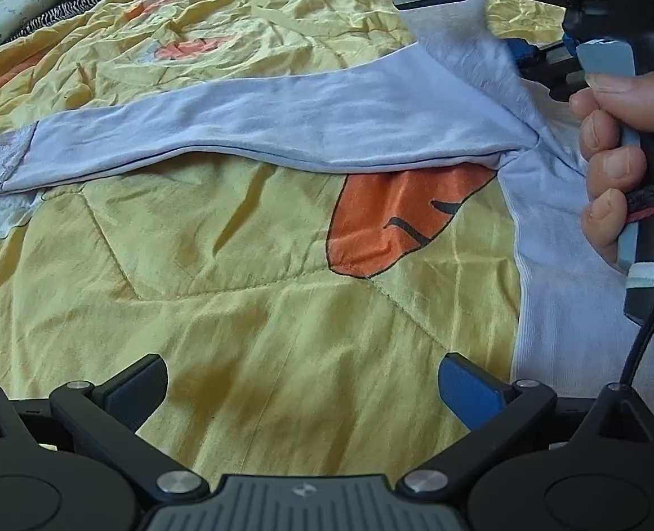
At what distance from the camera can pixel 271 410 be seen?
146 mm

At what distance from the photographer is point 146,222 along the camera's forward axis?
0.200 meters

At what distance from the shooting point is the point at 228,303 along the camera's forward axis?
174 millimetres

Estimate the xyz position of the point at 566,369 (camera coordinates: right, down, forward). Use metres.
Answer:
(0.099, 0.043, 0.149)

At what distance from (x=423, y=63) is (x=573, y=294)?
187mm

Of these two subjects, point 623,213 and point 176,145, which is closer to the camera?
point 623,213

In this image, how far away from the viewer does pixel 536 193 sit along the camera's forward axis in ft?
0.688

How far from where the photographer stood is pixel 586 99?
127 mm

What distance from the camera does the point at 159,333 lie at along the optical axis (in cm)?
16.4

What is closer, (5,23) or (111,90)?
(111,90)

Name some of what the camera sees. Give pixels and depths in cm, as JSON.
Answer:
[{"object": "yellow quilt", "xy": [196, 277], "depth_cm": 18.2}]

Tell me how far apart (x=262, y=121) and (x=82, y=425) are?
0.732 ft

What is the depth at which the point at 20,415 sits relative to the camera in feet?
0.233

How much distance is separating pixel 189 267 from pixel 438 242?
115 mm

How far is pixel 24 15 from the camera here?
0.577 m

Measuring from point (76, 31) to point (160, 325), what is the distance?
511 mm

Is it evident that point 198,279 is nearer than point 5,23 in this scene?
Yes

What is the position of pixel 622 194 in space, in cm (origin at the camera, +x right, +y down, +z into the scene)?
(9.3, -2.2, 10.8)
